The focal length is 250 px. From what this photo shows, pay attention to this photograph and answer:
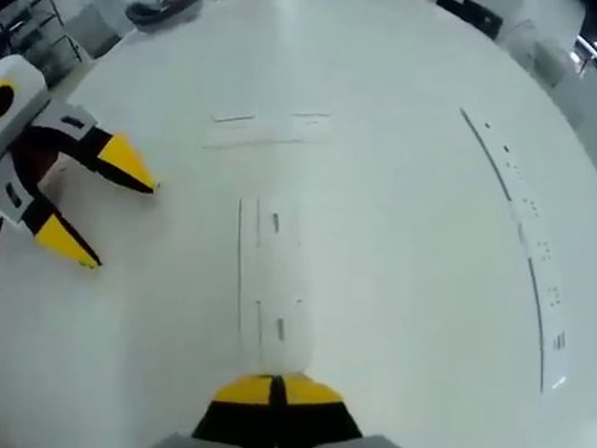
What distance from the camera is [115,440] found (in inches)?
3.28

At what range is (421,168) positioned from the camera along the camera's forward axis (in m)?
0.182

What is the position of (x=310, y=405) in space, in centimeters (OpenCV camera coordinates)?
(0.6, 6.5, 7.4)

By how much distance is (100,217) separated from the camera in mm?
156

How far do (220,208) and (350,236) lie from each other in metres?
0.084

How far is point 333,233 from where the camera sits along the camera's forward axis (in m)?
0.153

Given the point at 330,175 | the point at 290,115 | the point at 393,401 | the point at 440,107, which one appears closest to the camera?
the point at 393,401

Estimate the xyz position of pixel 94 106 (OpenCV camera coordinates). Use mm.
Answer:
(-271, -175, 235)

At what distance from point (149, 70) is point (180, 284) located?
32.0 cm

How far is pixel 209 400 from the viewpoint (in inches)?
4.19

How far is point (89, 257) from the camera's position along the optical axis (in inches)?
4.40

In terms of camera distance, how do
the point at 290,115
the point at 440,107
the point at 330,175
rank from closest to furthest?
the point at 330,175, the point at 290,115, the point at 440,107

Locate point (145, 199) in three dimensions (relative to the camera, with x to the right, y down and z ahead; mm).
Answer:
(-112, -21, 163)

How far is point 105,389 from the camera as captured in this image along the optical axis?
3.92 inches

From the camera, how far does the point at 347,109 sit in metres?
0.210

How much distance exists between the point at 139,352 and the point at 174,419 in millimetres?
46

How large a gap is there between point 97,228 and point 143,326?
9.1 centimetres

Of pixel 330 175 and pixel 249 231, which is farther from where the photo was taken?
pixel 330 175

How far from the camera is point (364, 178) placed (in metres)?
0.174

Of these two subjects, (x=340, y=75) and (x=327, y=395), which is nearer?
(x=327, y=395)

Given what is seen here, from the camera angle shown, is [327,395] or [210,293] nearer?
[327,395]

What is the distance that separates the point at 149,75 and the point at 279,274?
32.2 centimetres

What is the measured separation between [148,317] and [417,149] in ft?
0.771
